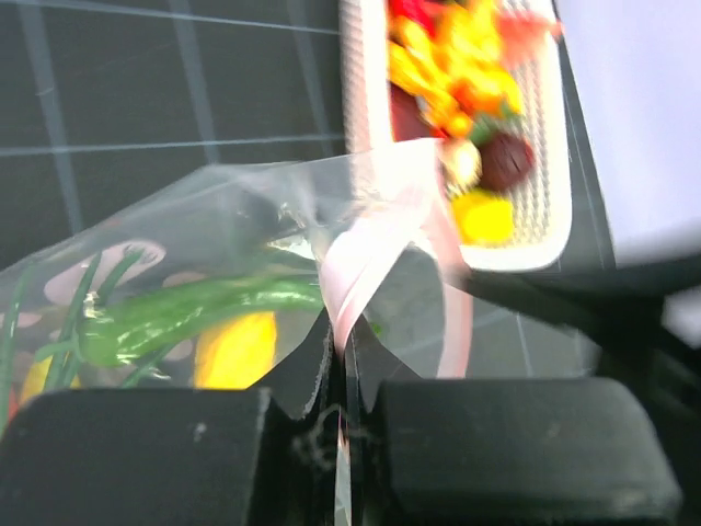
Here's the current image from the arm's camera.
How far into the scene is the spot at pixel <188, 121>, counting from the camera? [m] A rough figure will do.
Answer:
approximately 0.34 m
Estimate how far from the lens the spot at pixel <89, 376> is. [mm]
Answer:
approximately 285 mm
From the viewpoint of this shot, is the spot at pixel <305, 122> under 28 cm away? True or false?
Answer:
false
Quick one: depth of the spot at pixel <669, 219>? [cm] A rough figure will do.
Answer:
approximately 61 cm
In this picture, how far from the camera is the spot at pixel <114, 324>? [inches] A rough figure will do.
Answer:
approximately 12 in
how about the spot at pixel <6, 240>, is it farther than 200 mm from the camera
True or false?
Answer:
true
